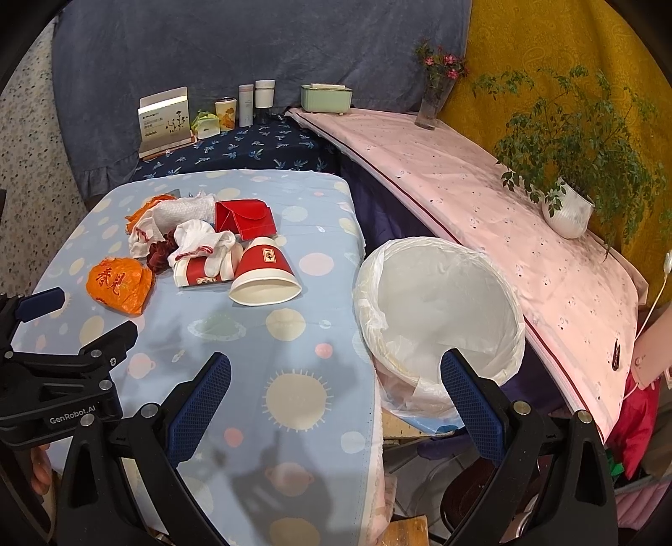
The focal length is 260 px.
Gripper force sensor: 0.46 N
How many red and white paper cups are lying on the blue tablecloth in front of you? There are two red and white paper cups on the tablecloth.
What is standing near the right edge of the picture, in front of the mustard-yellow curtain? A leafy potted plant
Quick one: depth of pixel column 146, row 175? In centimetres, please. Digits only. 56.1
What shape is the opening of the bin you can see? The opening of the bin is roughly round.
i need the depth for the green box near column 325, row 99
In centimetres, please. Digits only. 79.0
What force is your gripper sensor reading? My gripper force sensor reads 0.46 N.
